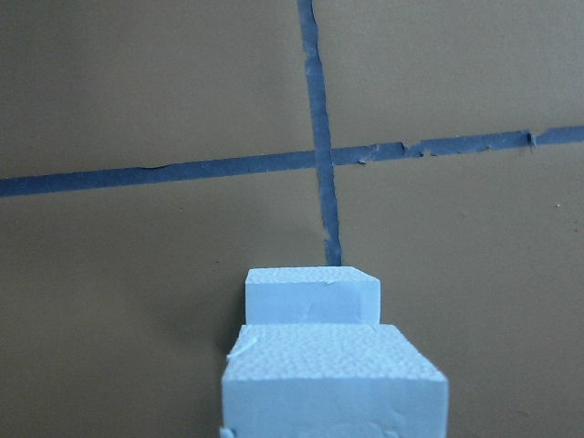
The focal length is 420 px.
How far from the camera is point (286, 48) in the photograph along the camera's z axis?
0.788 feet

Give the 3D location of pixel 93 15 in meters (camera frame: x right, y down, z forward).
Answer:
(-0.109, -0.113, 0.232)

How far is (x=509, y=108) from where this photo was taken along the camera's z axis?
25.1 centimetres

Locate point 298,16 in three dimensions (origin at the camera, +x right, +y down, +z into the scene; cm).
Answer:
(0.4, -11.6, 24.1)

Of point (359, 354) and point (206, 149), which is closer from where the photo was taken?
point (359, 354)

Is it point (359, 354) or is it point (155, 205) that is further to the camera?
point (155, 205)

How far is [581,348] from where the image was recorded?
255 millimetres

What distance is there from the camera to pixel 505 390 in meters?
0.251

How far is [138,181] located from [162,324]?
0.080 meters

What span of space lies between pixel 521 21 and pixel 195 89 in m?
0.197

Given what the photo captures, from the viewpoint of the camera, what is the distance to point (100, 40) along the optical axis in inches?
9.13

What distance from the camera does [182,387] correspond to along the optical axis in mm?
236

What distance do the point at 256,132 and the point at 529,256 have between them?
17.7 centimetres

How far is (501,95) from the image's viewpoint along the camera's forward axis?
9.88 inches

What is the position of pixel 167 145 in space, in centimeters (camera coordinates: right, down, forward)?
(-6.9, -4.2, 23.5)

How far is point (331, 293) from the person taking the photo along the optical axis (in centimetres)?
18.4

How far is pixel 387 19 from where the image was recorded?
24.5 cm

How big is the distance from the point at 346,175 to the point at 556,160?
0.421 feet

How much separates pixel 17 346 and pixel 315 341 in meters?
0.182

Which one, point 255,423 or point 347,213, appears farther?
point 347,213

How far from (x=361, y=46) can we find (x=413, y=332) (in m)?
0.168
